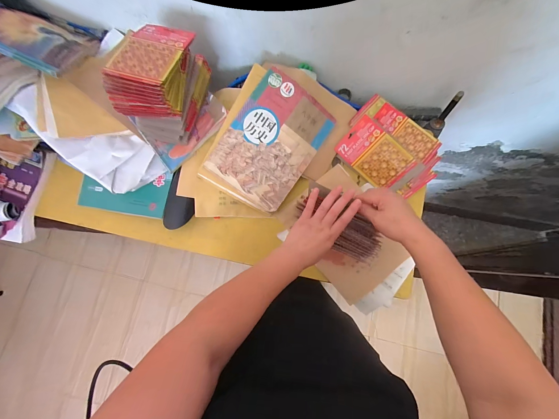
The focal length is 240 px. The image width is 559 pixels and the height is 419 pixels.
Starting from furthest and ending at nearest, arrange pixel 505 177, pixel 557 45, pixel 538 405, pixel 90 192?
pixel 505 177
pixel 90 192
pixel 557 45
pixel 538 405

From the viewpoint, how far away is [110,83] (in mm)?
386

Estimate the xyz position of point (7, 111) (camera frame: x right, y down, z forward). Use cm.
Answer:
(-57.4, -20.7, 50.6)

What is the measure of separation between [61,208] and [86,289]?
95.3 centimetres

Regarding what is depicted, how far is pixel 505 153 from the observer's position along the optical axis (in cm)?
71.2

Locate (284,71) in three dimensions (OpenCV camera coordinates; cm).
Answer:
(1.0, -29.0, 50.4)

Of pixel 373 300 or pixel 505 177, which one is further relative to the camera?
pixel 505 177

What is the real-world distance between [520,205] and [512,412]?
1.089 m

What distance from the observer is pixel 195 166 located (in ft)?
1.703

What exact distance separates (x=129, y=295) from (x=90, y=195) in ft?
3.164

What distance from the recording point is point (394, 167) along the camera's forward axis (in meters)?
0.524

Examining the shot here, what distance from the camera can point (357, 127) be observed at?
0.523 metres

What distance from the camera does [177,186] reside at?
531 mm

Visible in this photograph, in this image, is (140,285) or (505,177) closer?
(505,177)

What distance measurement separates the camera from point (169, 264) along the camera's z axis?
128.1 centimetres

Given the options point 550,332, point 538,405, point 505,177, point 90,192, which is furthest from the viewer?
point 550,332

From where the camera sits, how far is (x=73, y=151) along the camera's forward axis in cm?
52.3

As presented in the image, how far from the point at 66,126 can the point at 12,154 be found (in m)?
0.145

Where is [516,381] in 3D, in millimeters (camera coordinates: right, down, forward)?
(240, 174, 243)

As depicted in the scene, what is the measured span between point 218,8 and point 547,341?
73.92 inches

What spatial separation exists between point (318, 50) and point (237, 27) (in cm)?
17.3

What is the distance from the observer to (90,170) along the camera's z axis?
1.736ft
